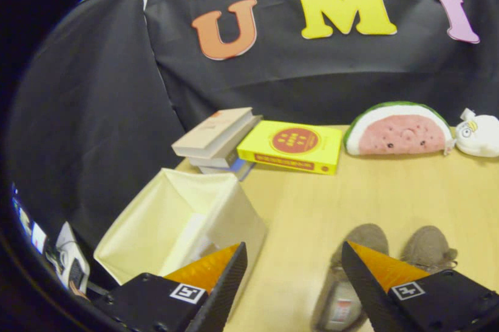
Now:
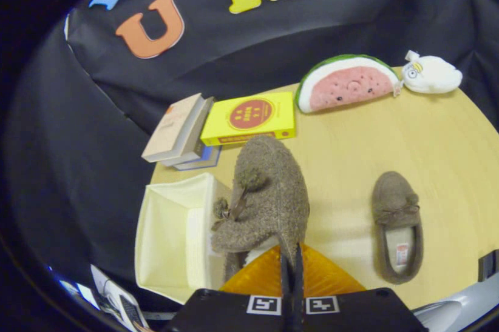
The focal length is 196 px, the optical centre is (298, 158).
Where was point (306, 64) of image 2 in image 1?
[362, 106]
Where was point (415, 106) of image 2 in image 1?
[463, 167]
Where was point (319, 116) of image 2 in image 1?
[363, 160]
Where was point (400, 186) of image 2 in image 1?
[439, 241]
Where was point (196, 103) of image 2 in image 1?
[244, 116]
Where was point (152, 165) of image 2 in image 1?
[179, 159]
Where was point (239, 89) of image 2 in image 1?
[289, 116]
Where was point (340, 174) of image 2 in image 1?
[371, 222]
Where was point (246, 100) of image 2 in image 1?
[294, 127]
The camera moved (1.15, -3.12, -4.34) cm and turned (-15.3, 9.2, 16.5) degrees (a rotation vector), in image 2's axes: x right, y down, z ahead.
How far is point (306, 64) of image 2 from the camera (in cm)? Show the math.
In image 1: (362, 106)
Lens distortion: too large to triangulate
Depth ~ 70.5 cm
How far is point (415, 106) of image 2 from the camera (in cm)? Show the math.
In image 1: (463, 167)
Lens distortion: too large to triangulate
Depth ~ 49.8 cm
